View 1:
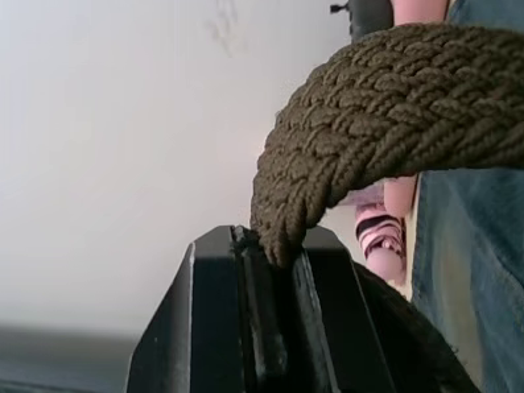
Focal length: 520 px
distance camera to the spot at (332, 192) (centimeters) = 7
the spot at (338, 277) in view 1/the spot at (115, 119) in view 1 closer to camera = spot at (338, 277) in view 1
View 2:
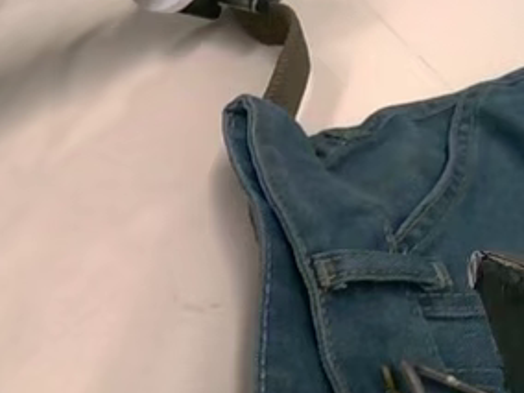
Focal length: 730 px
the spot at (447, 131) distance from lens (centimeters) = 36
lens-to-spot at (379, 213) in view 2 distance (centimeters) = 30
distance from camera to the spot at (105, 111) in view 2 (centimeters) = 40
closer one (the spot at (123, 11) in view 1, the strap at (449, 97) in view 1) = strap at (449, 97) in view 1
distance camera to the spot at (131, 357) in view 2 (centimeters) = 27
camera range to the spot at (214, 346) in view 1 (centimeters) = 6
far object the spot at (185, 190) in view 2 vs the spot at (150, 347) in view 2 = spot at (185, 190) in view 2
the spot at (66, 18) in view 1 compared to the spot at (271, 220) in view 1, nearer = spot at (271, 220) in view 1
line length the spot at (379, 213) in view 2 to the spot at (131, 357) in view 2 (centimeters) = 11
